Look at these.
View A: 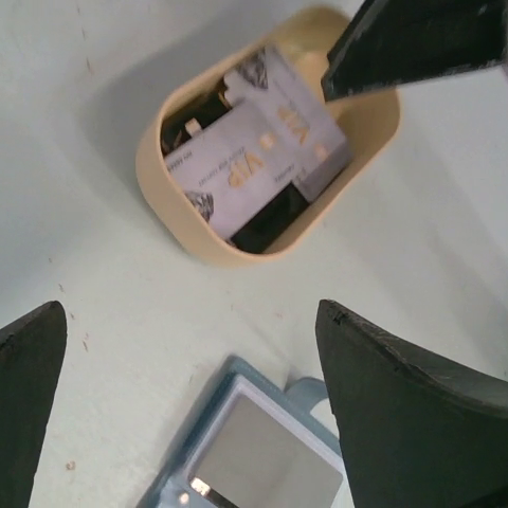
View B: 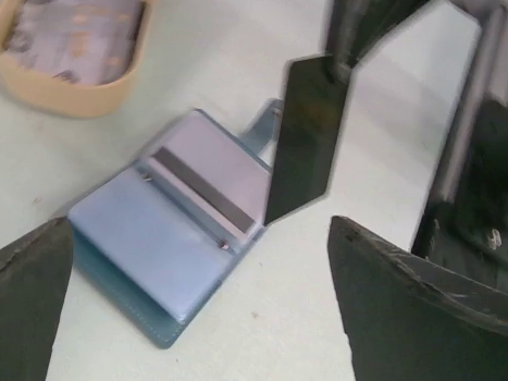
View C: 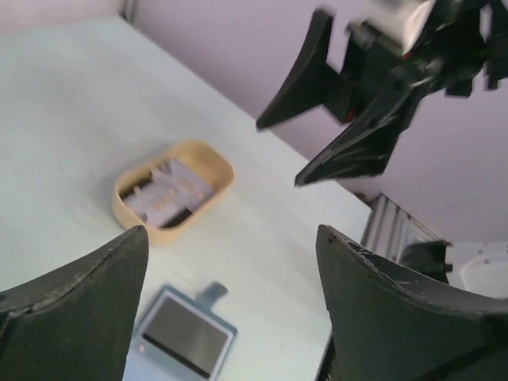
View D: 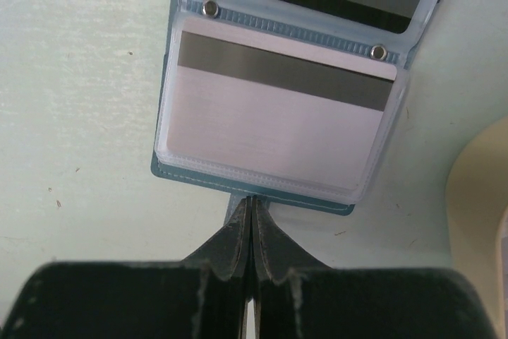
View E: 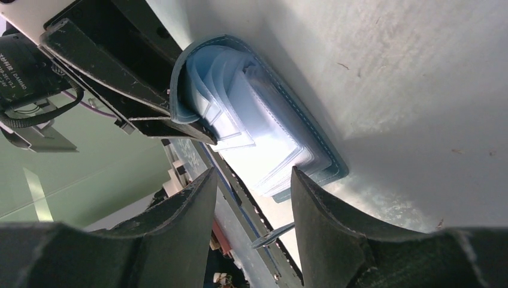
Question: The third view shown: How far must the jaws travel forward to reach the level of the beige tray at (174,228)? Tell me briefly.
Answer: Something like 150 mm.

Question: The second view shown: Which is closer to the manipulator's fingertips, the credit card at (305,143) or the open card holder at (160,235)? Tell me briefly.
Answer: closer: the credit card

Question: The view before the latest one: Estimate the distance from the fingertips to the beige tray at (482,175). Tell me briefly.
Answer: The gap is 100 mm.

